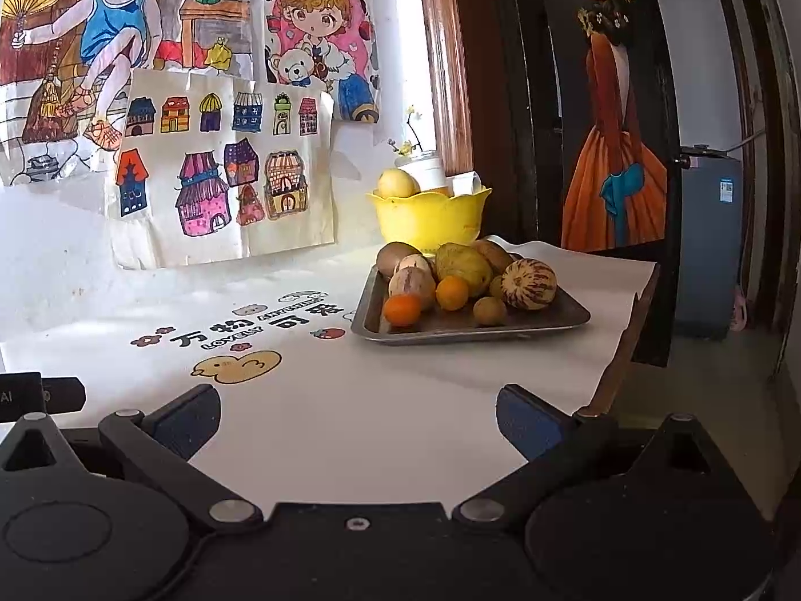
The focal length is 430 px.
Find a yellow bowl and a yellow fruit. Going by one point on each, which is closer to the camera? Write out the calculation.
Yellow bowl: pixel (425, 219), depth ≈ 64.0 cm
Yellow fruit: pixel (453, 291), depth ≈ 40.2 cm
Depths: 40.2 < 64.0
Closer: yellow fruit
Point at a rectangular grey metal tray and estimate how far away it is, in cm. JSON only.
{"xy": [574, 315], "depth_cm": 33.5}
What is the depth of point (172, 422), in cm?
9.4
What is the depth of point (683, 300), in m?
1.49
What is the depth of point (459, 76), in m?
0.72
